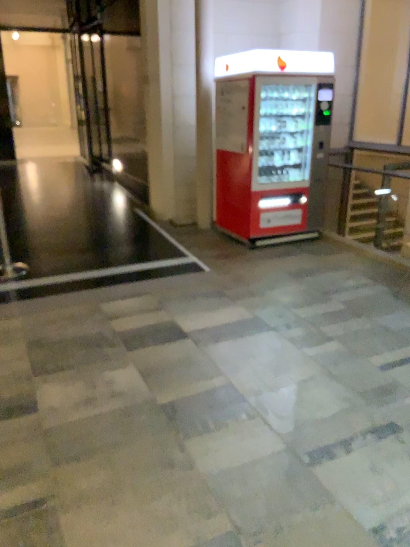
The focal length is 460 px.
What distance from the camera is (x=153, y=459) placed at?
2.15 m

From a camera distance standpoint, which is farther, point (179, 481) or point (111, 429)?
point (111, 429)

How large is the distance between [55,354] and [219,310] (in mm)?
1301

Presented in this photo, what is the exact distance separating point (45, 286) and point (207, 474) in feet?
8.68

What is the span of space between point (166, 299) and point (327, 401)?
1.74m

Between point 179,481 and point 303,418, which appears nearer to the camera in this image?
point 179,481

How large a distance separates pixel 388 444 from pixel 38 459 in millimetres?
1653

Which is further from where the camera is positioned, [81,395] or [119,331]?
[119,331]

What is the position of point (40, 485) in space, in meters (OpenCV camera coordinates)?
(-0.70, 0.94, 2.00)

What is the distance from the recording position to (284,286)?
418 cm

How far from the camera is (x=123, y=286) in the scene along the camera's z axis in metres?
4.17

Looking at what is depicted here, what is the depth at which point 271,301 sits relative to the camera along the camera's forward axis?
12.7 ft

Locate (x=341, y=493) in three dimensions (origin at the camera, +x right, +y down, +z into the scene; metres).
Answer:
(0.58, 0.95, 1.95)

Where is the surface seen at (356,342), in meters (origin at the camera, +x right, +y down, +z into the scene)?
(1.05, 0.51, 3.18)

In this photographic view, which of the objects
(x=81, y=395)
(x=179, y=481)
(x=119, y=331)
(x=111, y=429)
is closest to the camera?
(x=179, y=481)

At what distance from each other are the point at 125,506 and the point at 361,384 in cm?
150

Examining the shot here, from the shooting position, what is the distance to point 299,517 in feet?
6.02

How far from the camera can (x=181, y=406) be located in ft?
8.29

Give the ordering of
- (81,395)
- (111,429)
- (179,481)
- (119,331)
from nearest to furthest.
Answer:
(179,481), (111,429), (81,395), (119,331)

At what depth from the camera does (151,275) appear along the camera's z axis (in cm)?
439

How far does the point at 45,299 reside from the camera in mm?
3934

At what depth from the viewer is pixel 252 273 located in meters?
4.48

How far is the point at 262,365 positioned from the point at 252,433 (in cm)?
65
